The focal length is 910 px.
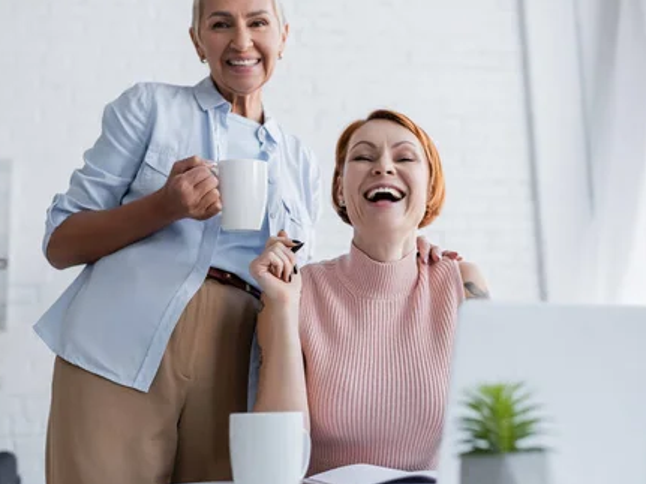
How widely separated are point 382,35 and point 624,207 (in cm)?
115

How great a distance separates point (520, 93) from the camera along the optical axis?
3.69 meters

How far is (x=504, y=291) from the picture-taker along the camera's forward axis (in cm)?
353

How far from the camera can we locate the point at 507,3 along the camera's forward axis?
12.3 ft

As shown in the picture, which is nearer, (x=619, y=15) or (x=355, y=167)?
(x=355, y=167)

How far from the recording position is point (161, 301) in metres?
1.50

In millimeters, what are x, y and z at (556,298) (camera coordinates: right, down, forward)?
(906, 221, 3514)

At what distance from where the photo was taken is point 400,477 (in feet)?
3.38

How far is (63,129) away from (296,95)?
87 cm

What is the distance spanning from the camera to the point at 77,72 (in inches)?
133

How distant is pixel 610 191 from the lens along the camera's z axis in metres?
3.47

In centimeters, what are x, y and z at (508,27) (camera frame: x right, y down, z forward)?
(76, -88, 372)

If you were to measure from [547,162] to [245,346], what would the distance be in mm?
2357

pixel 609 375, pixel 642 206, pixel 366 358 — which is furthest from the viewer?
pixel 642 206

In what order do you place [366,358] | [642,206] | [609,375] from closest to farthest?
1. [609,375]
2. [366,358]
3. [642,206]

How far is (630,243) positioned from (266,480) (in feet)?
8.96

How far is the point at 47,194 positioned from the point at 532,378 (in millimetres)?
2793

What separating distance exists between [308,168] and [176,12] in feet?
6.22

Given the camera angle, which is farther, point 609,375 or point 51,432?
point 51,432

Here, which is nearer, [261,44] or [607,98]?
[261,44]

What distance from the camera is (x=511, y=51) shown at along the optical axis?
371 centimetres

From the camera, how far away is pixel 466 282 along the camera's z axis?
1628mm

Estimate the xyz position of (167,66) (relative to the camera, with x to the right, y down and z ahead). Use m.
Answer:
(-0.58, -0.66, 3.44)
